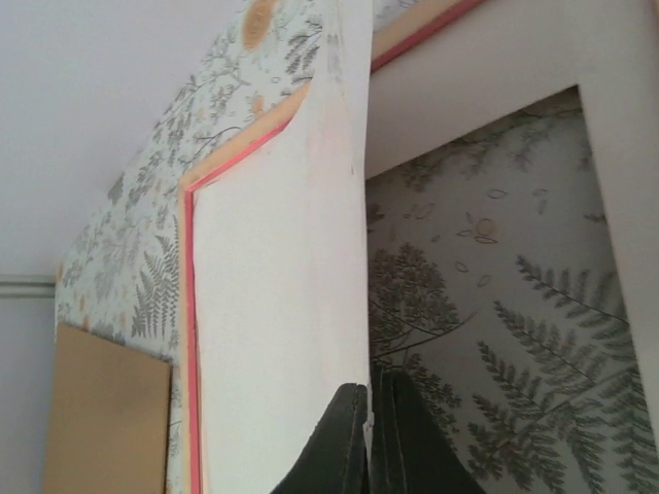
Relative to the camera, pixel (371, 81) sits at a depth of 9 inches.
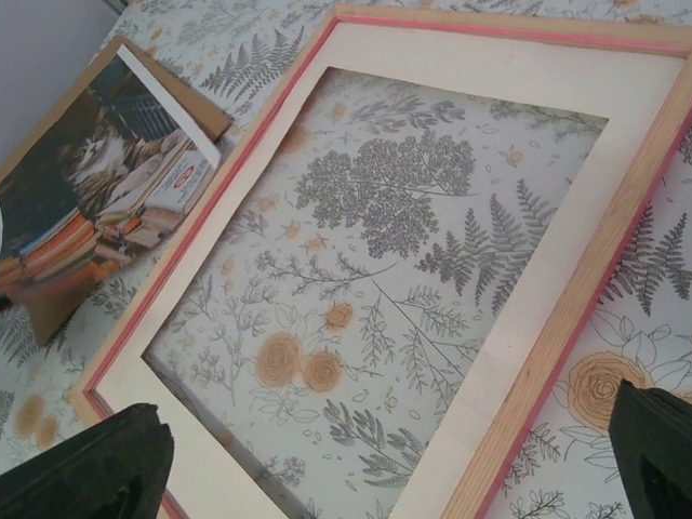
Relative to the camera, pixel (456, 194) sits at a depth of 13 inches.
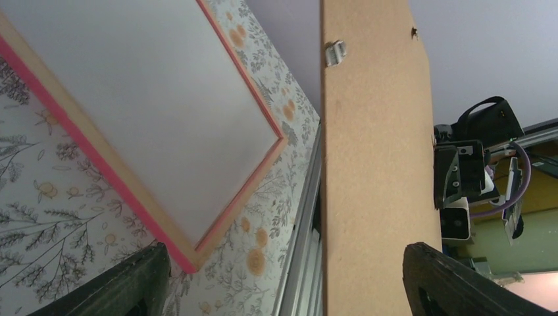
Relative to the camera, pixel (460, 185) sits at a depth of 14 inches.
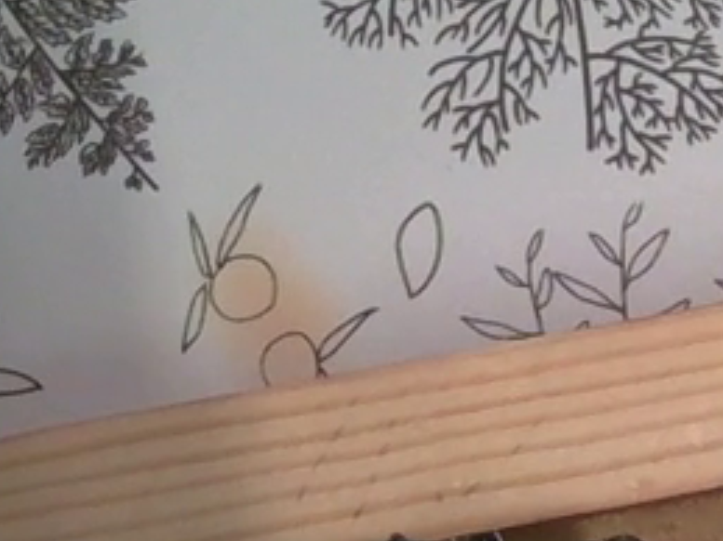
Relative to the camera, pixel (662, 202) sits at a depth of 5 inches.
